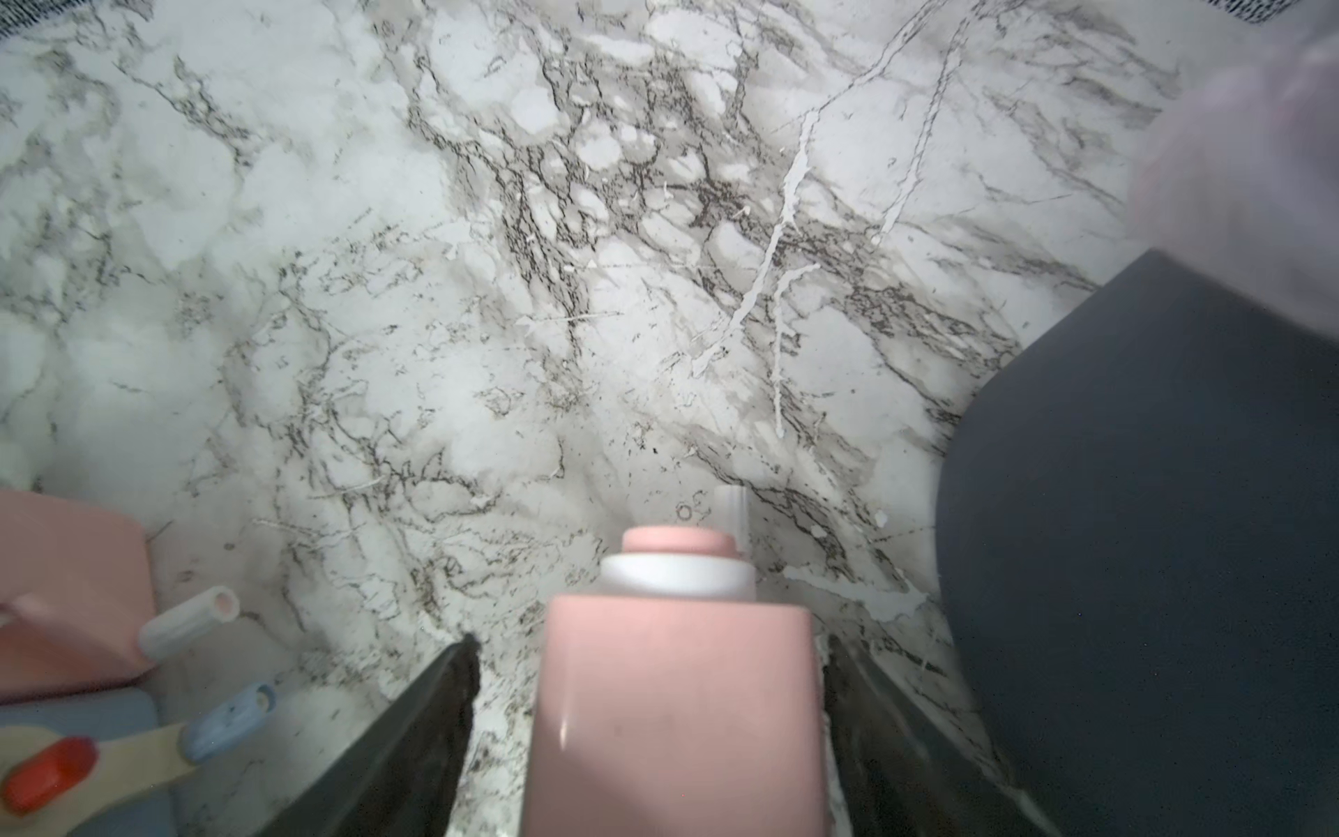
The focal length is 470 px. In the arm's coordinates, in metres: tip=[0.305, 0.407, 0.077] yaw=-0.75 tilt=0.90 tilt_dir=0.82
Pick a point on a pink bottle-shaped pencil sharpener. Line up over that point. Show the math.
Pink bottle-shaped pencil sharpener: at (678, 711)
Where the gripper would land: (655, 673)
Error right in the picture ≈ 0.003 m
Error up in the picture ≈ -0.004 m
Picture right, in the arm's axes = (cos(yaw), sin(yaw)) = (cos(-0.75), sin(-0.75)) = (0.732, -0.682)
Picture up, in the arm's axes = (-sin(yaw), cos(yaw)) = (0.682, 0.732)
Move = error right × picture right + error up × picture up = 0.003 × (0.732, -0.682) + (-0.004) × (0.682, 0.732) = (-0.001, -0.005) m
Goal = tip + move = (0.305, 0.407) + (-0.001, -0.005) = (0.304, 0.402) m
Distance to move = √((-0.001)² + (-0.005)²) = 0.005 m
Lined up already (within 0.02 m)? 0.005 < 0.02, so yes
